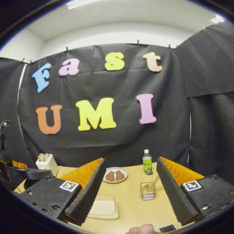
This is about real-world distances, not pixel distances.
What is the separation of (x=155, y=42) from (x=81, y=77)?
113.2 centimetres

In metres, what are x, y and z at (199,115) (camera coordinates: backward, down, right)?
(-0.740, -0.021, 0.761)

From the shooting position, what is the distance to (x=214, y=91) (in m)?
0.55

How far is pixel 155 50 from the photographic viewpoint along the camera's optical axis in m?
0.98

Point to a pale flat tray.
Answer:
(103,208)

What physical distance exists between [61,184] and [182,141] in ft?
3.62

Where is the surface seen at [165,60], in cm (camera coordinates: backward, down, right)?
(-95.4, -75.2, 53.5)

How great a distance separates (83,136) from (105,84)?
1.924ft

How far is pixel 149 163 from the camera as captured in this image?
61.1 cm

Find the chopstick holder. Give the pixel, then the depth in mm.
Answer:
(147, 194), 352 mm

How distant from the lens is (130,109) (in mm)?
941

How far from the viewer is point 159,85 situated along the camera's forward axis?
36.53 inches

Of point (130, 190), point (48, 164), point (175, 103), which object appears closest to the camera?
point (130, 190)

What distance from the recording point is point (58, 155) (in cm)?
87.1

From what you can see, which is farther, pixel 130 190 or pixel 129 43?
pixel 129 43

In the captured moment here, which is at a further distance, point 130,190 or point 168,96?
point 168,96

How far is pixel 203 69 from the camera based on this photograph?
605 millimetres

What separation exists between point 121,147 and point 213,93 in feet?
3.26

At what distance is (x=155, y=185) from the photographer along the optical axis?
471 mm
